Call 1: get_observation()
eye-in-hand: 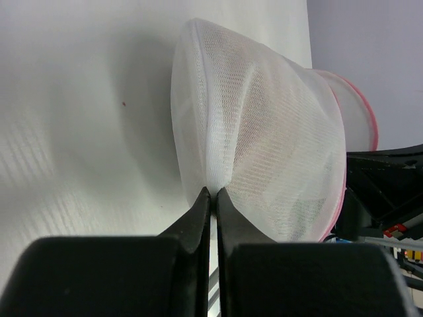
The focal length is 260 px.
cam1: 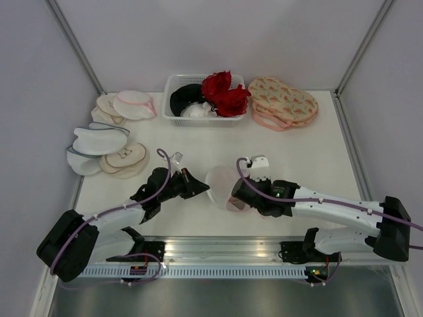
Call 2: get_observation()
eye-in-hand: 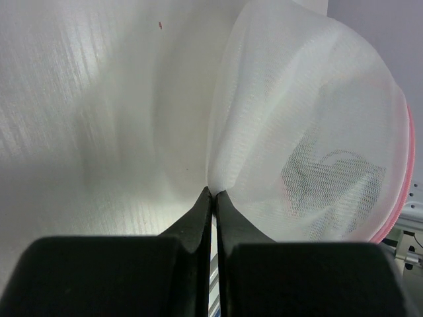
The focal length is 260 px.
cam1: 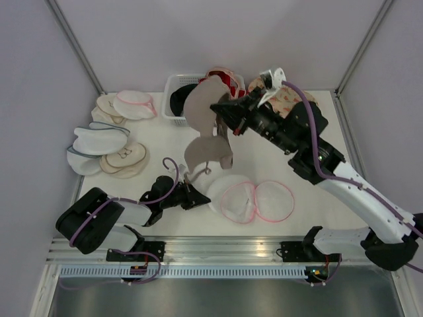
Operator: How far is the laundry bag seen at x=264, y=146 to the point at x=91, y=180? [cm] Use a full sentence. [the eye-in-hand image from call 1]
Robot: Measured point to point, the laundry bag seen at x=264, y=146 and the point at x=91, y=180 are 12.2 cm apart.
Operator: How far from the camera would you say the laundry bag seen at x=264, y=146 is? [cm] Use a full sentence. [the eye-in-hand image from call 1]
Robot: Along the camera's viewing axis, the laundry bag seen at x=264, y=146 is 16.4 cm out.
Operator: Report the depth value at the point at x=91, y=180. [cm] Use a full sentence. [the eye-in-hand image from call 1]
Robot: Looking through the camera, the point at x=91, y=180 is about 18.1 cm away.
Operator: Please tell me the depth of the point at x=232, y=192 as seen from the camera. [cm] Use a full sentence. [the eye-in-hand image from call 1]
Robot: Along the camera's viewing axis, the point at x=232, y=192 is 15.0 cm out.
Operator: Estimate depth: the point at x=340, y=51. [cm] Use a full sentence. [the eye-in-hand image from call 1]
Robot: Looking through the camera, the point at x=340, y=51 is about 63.6 cm away.
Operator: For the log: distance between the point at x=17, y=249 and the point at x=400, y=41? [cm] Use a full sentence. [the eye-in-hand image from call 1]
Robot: The point at x=400, y=41 lies at a distance from the point at x=17, y=249 of about 74.5 cm.
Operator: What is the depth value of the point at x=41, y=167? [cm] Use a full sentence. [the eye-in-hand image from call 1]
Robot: The distance from the camera to the point at x=41, y=167 comes out to 15.5 cm.
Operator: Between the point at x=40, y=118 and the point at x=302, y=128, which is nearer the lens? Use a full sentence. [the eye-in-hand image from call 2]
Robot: In the comparison between the point at x=302, y=128 and the point at x=40, y=118, the closer to the camera is the point at x=40, y=118.
